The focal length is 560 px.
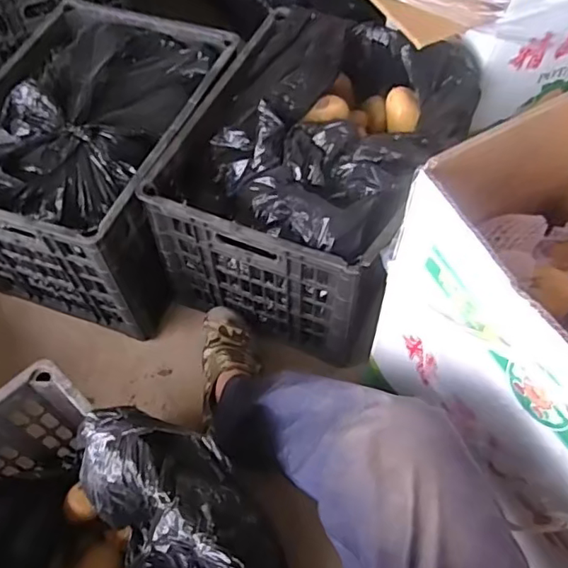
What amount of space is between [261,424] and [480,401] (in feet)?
0.98

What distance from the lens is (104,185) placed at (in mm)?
866

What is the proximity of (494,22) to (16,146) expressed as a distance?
73.9 centimetres

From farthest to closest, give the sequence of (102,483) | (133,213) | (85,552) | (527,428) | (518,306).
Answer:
(133,213), (85,552), (102,483), (527,428), (518,306)

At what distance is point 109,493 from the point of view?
0.61 metres

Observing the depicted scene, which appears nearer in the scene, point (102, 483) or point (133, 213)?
point (102, 483)

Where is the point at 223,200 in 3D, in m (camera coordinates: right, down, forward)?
(-0.091, -0.122, 0.859)

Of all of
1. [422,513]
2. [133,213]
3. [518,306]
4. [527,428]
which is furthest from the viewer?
[133,213]

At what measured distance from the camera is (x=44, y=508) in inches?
27.98

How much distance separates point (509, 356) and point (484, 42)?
0.62 meters

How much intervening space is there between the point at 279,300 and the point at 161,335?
0.24 meters

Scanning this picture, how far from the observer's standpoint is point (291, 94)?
2.863 ft

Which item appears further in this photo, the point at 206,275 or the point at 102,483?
the point at 206,275

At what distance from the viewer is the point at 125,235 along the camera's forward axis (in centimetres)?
84.8

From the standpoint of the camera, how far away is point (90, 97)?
90.2 centimetres

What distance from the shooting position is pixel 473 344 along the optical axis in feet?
1.83

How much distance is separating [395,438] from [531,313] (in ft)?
0.49

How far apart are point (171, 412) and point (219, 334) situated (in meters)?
0.15

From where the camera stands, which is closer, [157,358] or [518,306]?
[518,306]

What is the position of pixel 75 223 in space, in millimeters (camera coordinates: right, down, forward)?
(-319, -89, 865)

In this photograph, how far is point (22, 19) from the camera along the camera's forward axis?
1.08 meters

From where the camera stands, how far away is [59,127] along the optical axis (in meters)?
0.89

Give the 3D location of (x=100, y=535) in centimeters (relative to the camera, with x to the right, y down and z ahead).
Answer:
(-25.6, 35.0, 74.1)
